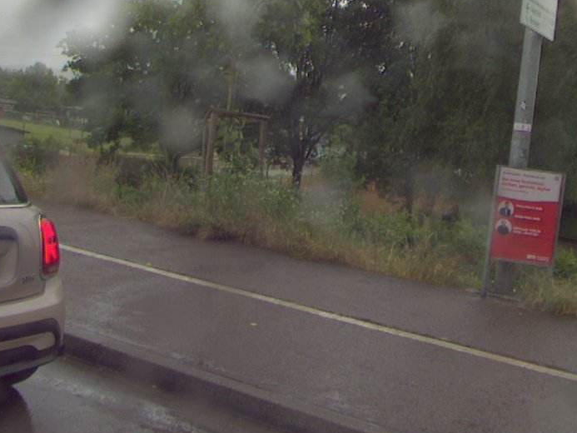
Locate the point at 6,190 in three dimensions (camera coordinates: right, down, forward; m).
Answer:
(-1.36, -0.12, 3.94)

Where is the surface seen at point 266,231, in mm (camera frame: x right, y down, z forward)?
(-255, 149, 9383)

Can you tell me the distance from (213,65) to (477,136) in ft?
43.8

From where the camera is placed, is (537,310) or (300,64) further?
(300,64)

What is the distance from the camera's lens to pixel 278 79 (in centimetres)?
4060

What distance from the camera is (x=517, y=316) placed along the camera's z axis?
7512 millimetres

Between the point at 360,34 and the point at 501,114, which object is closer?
the point at 501,114

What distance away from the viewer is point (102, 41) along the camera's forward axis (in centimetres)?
4296

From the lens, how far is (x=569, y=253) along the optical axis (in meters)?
9.62

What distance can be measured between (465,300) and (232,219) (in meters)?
3.08

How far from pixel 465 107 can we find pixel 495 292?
26.6m

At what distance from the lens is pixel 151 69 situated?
131 ft

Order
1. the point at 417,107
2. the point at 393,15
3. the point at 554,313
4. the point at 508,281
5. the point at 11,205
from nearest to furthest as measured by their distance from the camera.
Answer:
the point at 11,205 → the point at 554,313 → the point at 508,281 → the point at 417,107 → the point at 393,15

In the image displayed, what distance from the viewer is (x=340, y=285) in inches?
314

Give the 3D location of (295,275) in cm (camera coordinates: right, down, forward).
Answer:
(7, 55, 814)

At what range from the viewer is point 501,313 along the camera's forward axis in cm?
764

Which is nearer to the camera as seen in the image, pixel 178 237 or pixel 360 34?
pixel 178 237

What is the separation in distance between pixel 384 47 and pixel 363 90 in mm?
2188

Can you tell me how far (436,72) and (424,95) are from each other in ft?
11.5

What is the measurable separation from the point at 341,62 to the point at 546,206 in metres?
32.8

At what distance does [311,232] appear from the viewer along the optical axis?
31.4ft

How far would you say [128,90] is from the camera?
42.7 metres

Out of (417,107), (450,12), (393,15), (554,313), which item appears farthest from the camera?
(393,15)
